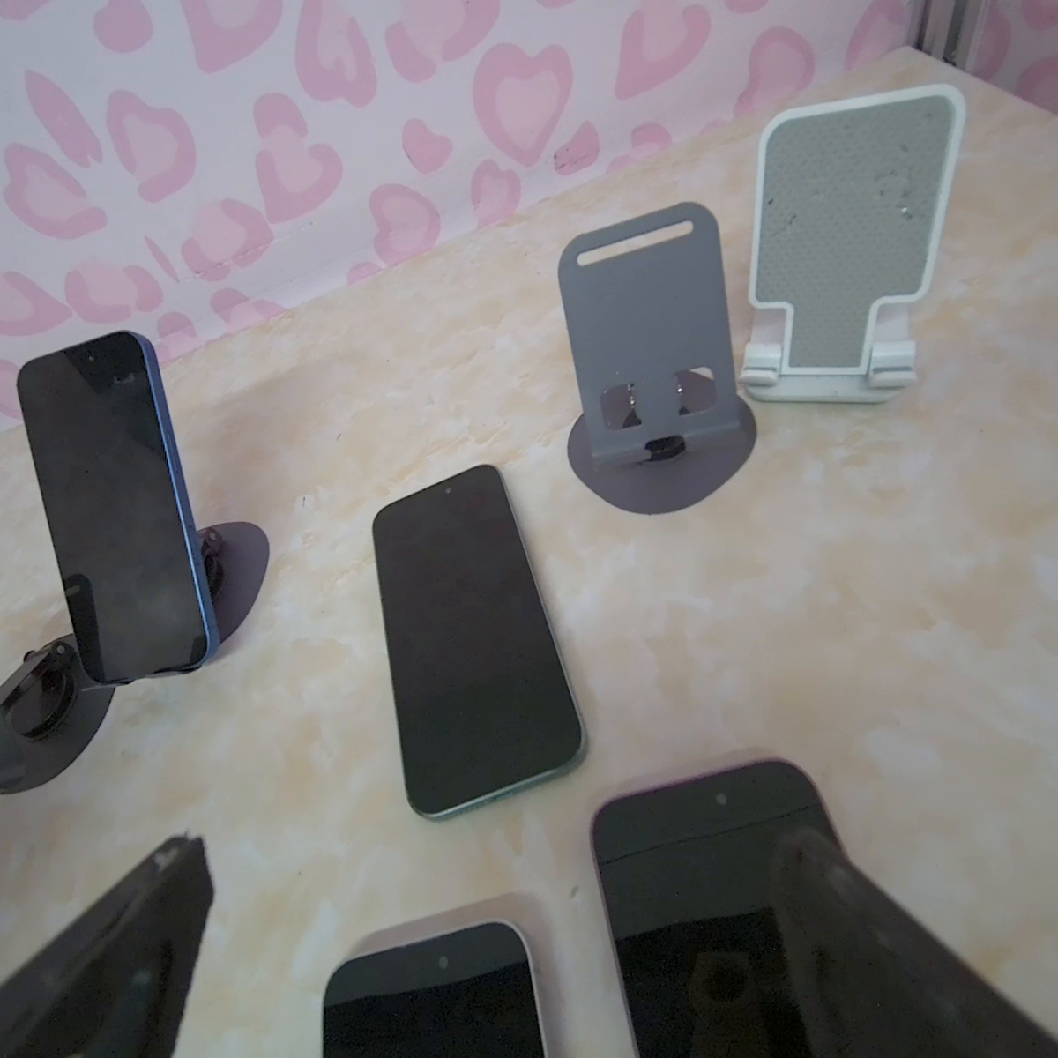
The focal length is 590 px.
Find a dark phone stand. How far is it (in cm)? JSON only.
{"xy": [664, 431], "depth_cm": 23.8}
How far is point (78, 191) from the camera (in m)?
0.438
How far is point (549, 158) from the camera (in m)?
0.465
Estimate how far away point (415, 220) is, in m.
0.485
